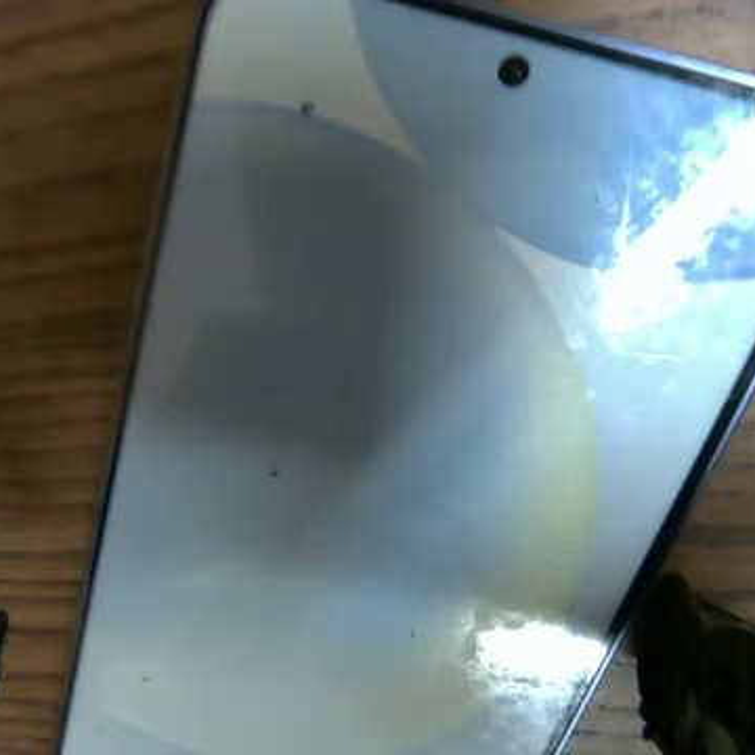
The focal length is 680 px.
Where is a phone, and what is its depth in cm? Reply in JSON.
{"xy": [502, 210], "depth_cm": 8.1}
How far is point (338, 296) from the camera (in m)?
0.088
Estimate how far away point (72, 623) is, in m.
0.123
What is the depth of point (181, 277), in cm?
9.3
